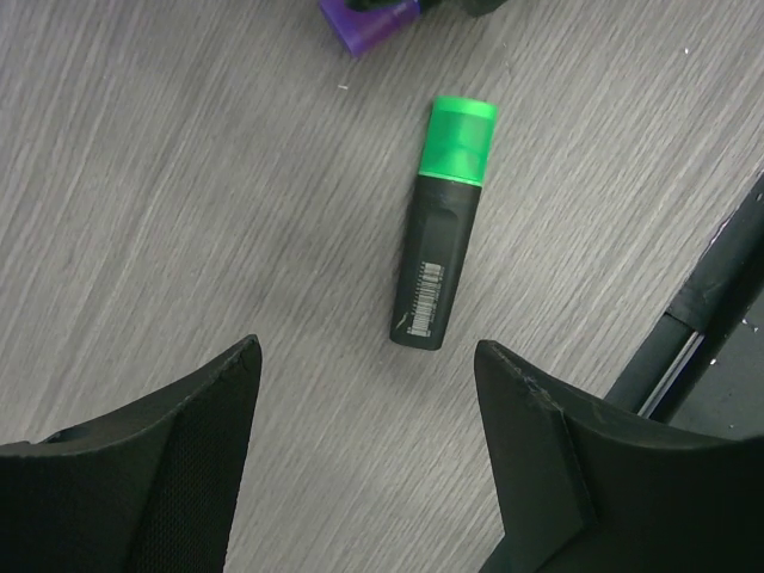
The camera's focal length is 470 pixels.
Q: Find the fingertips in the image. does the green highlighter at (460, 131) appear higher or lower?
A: Higher
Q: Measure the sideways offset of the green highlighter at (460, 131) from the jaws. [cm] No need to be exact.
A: Right by 3cm
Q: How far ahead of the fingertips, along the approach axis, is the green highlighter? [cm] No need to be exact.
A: 8cm
